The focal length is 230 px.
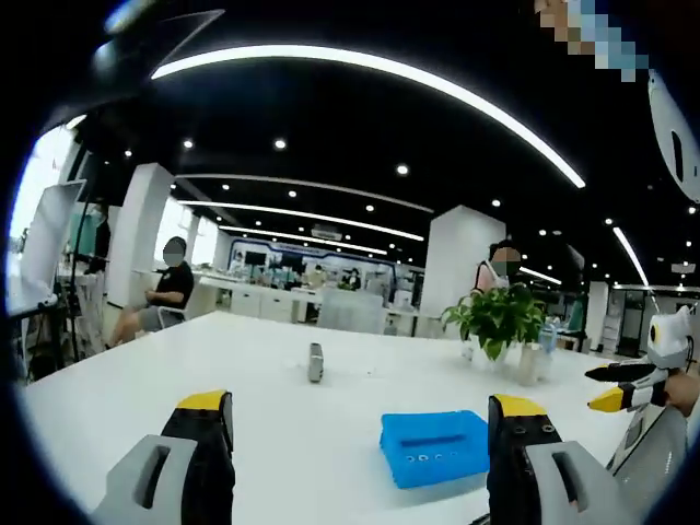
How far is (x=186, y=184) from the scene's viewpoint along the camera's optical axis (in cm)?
337.4

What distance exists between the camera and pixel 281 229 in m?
5.232

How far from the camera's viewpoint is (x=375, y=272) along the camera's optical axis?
5.140 meters

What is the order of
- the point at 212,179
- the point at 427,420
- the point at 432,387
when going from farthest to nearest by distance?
the point at 212,179 → the point at 432,387 → the point at 427,420

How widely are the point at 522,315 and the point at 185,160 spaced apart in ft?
15.157

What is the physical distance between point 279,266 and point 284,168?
2414 millimetres

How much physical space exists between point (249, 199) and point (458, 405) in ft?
17.354

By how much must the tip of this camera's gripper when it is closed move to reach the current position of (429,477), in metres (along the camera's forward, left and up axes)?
(0.083, -0.077, -0.176)

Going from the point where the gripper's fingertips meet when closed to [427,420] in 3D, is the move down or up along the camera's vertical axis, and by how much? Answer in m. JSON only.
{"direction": "down", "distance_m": 0.160}

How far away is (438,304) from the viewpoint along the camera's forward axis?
131.05 inches

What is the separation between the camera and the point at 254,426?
0.924 feet

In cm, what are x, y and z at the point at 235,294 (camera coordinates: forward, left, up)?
(245.3, 151.5, -12.4)

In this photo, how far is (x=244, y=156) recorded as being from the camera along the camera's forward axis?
280.4 cm

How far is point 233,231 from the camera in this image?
5.213m

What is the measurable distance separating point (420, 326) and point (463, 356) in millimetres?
2807

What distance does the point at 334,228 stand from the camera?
501.0 cm

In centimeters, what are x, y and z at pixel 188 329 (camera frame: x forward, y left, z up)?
(62.4, 60.6, -15.8)

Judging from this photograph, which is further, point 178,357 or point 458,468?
point 178,357

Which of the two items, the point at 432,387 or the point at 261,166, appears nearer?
the point at 432,387

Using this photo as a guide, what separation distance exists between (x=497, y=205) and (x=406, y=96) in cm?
229.5

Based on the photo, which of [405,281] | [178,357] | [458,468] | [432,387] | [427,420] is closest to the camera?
[458,468]

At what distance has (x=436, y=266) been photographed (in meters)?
3.580

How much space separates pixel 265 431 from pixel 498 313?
715 mm

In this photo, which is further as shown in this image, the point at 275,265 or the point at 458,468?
the point at 275,265

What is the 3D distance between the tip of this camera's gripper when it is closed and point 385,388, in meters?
0.466

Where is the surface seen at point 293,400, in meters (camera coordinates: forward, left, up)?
(0.398, 0.136, -0.229)

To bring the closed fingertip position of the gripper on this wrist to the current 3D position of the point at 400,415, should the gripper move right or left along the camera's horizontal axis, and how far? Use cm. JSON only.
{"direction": "right", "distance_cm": 5.4}
